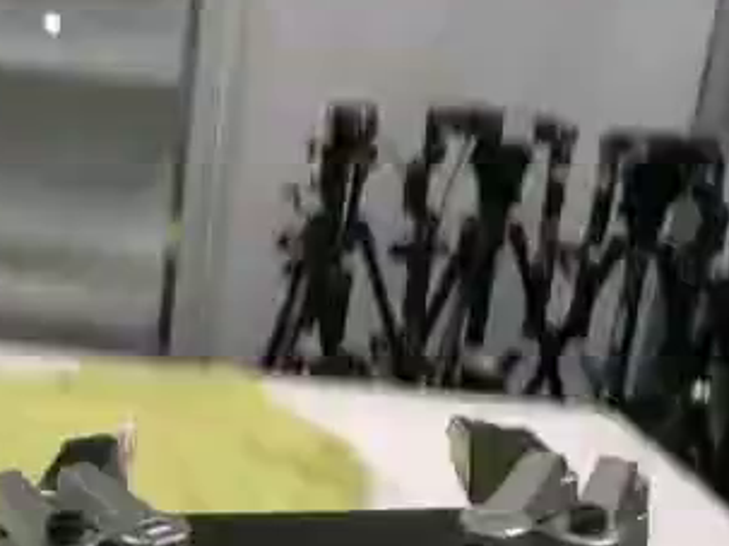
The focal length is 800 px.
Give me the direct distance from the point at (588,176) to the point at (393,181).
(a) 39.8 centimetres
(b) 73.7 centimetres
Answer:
a
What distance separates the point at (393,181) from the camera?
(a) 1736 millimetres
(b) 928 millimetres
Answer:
a
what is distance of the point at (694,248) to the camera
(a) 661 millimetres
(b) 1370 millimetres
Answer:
b
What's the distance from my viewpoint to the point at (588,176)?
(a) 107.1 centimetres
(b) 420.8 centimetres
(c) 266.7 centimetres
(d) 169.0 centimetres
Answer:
d
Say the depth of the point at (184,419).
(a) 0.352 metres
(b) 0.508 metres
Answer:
b
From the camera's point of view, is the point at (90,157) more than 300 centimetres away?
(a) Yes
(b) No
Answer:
b
